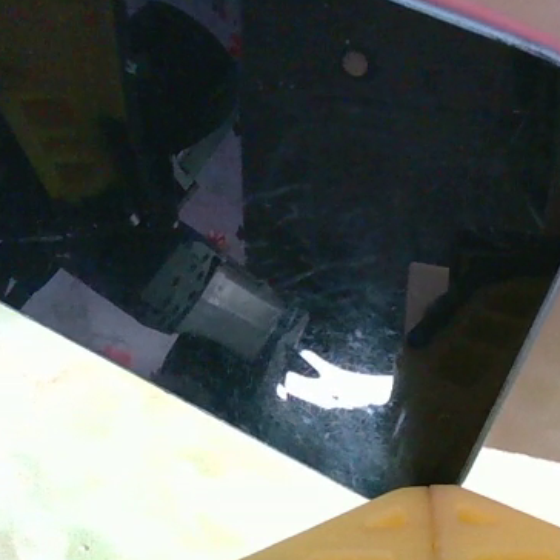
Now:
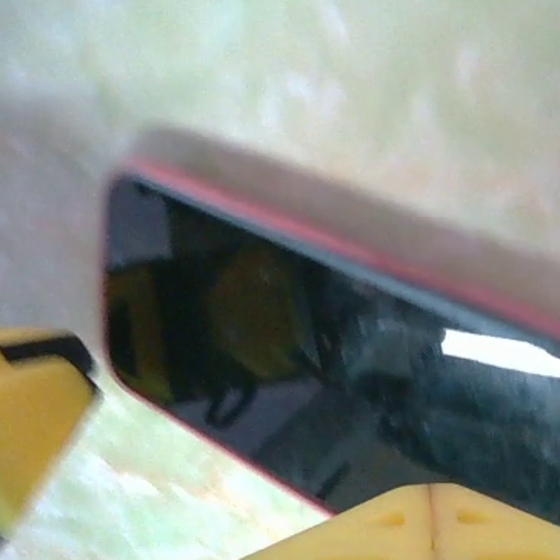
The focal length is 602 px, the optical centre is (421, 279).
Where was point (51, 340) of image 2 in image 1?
out of view
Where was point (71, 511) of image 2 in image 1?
out of view
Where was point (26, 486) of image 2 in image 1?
out of view
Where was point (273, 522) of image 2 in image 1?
[32, 364]
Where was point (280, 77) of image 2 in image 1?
out of view
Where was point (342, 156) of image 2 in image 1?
out of view
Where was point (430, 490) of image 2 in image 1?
on the gripper
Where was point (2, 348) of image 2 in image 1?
out of view
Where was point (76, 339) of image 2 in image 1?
out of view
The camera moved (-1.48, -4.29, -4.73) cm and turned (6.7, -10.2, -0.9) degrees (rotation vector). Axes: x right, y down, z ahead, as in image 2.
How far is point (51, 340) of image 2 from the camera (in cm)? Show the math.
Same point in image 1: out of view, so can't triangulate
Depth by eye ≈ 18.3 cm
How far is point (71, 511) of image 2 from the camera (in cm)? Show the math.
Same point in image 1: out of view, so can't triangulate
Depth by eye ≈ 23.4 cm
